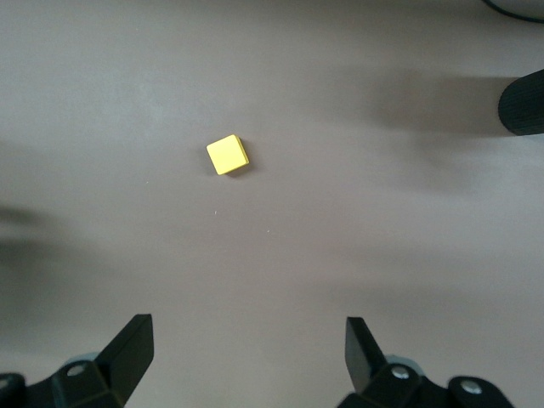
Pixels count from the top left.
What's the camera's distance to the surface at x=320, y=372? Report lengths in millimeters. Depth: 613 millimeters.
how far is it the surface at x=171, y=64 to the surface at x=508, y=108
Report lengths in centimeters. It's about 54.7 centimeters.
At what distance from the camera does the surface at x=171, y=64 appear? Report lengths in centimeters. Around 54.7 centimeters.
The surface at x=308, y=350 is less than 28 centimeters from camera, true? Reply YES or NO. NO
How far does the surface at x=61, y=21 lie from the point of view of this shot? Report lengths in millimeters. The depth is 542 millimeters.
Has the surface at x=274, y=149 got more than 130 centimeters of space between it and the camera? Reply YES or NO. NO
